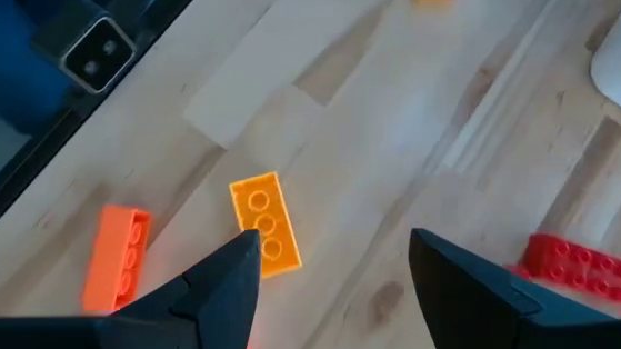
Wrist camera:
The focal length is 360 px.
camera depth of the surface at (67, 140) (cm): 24.9
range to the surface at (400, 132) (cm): 27.0
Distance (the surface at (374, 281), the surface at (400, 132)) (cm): 11.0
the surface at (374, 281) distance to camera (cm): 25.1
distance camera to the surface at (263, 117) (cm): 26.4
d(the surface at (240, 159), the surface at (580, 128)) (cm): 26.3
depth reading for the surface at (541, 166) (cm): 27.5
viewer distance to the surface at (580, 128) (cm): 28.3
